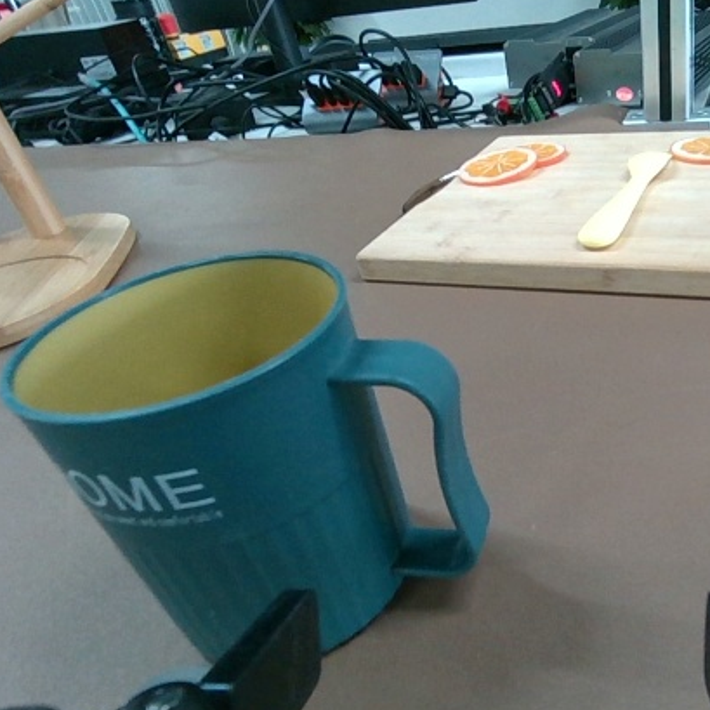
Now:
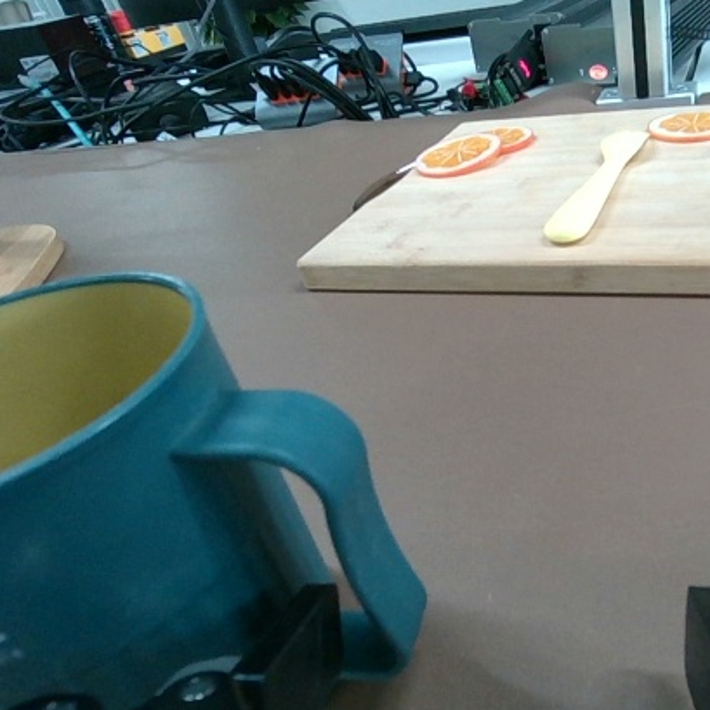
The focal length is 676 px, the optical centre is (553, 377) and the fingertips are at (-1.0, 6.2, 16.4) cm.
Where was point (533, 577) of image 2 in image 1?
[569, 513]
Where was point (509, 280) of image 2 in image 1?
[546, 278]
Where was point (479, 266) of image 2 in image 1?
[520, 265]
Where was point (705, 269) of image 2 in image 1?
out of view
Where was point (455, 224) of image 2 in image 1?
[497, 228]
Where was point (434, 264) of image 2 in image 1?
[480, 262]
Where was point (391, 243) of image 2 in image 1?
[440, 242]
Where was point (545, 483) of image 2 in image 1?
[578, 444]
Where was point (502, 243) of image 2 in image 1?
[540, 246]
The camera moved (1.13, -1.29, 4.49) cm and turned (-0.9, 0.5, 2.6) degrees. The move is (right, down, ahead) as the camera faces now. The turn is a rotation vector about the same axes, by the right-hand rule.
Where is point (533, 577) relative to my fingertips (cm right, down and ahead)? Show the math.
Same point in image 1: (569, 513)
Lens distortion: small
Corrected for the turn = (569, 513) rotated by (0.9, -0.5, -2.6) degrees = (569, 501)
Disparity in y = 501 − 577 = -76 px
Pixels from centre = 501 − 377 = 124 px
Depth = (focal length × move down − pixels from centre × move ahead) ÷ disparity = (676 × (-1.29) − 124 × 4.49) ÷ (-76) = (-872.04 − 556.76) ÷ (-76) = -1428.8 ÷ (-76) = 18.8 cm
Right of the camera = (x − centre x) × depth ÷ focal length = (533 − 553) × 18.8 ÷ 676 = -0.6 cm
Down from the camera = (y − centre y) × depth ÷ focal length = (577 − 377) × 18.8 ÷ 676 = 5.6 cm
From the fingertips = (right, down, depth) − fingertips = (-0.6, 5.6, 18.8) − (-1.0, 6.2, 16.4) = (0.4, -0.6, 2.4) cm
Between the fingers? no
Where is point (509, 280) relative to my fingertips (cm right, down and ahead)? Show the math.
Same point in image 1: (546, 278)
Lens distortion: small
Corrected for the turn = (546, 278) rotated by (0.9, -0.5, -2.6) degrees = (535, 268)
Disparity in x = 535 − 509 = 26 px
Pixels from centre = 535 − 553 = -18 px
Depth = (focal length × move right − pixels from centre × move ahead) ÷ disparity = (676 × 1.13 − (-18) × 4.49) ÷ 26 = (763.88 − (-80.82)) ÷ 26 = 844.7 ÷ 26 = 32.5 cm
Right of the camera = (x − centre x) × depth ÷ focal length = (509 − 553) × 32.5 ÷ 676 = -2.1 cm
Down from the camera = (y − centre y) × depth ÷ focal length = (280 − 377) × 32.5 ÷ 676 = -4.7 cm
From the fingertips = (right, down, depth) − fingertips = (-2.1, -4.7, 32.5) − (-1.0, 6.2, 16.4) = (-1.1, -10.9, 16.1) cm
Between the fingers? no
